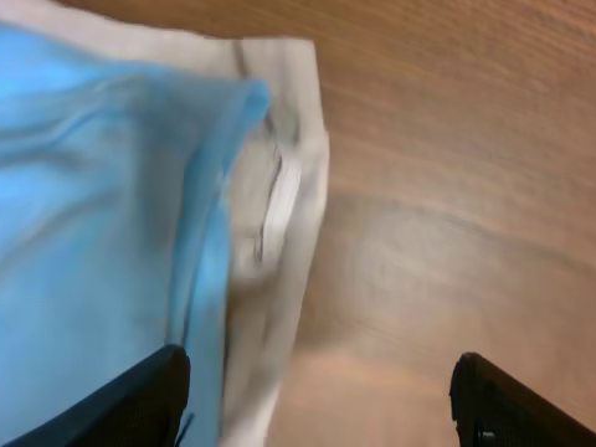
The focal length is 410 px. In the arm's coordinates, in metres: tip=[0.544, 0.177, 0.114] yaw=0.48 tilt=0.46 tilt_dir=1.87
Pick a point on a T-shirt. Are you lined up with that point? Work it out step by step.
T-shirt: pixel (50, 224)
Where the gripper would land: (303, 296)
Gap right in the picture ~ -0.083 m
Gap up in the picture ~ 0.033 m
Picture right, in the arm's axes = (cos(yaw), sin(yaw)) = (cos(0.48), sin(0.48)) = (0.887, 0.462)
Picture up, in the arm's axes = (-sin(yaw), cos(yaw)) = (-0.462, 0.887)
Move = gap right * picture right + gap up * picture up = -0.083 * (0.887, 0.462) + 0.033 * (-0.462, 0.887) = (-0.089, -0.009) m
Target = tip + move = (0.544, 0.177) + (-0.089, -0.009) = (0.455, 0.168) m
Length of the move = sqrt((-0.089)**2 + (-0.009)**2) = 0.089 m
Lined up (within 0.02 m)? 0.089 >= 0.02, so no
